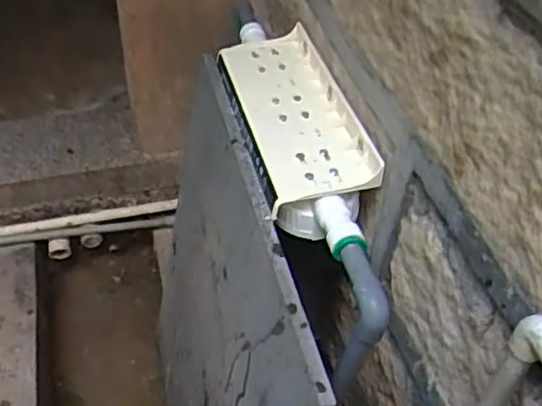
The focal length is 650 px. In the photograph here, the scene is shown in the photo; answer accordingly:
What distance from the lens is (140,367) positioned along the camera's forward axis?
1.415 meters

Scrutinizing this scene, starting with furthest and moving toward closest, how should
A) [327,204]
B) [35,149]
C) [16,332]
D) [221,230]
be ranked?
[35,149]
[16,332]
[221,230]
[327,204]

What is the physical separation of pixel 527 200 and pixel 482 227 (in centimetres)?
6.6

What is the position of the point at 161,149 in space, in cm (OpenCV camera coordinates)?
(-26.1, -12.8, 153.9)

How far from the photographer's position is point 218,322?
3.039 ft

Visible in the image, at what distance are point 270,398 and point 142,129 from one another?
0.930m

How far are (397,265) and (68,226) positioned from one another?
1.025 meters

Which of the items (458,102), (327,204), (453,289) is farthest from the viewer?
(327,204)

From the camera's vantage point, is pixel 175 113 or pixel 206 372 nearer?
pixel 206 372

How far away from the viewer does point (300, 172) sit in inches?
29.67

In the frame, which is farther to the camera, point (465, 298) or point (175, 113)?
point (175, 113)

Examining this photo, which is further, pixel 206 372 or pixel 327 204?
pixel 206 372

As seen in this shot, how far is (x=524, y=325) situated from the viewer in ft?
1.554

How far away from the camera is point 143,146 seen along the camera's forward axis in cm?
153.6

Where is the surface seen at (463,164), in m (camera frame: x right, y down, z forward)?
(0.167, -0.034, 0.569)

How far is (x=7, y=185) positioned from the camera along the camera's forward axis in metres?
1.465

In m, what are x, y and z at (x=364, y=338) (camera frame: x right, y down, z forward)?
(0.095, 0.139, 0.667)

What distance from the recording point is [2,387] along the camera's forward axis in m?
1.255

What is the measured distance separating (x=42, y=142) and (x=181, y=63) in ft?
1.541

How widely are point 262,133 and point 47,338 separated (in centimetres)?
93.9

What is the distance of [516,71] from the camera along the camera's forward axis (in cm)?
48.1

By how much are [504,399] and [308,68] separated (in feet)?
1.686

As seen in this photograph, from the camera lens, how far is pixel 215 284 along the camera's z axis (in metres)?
0.926
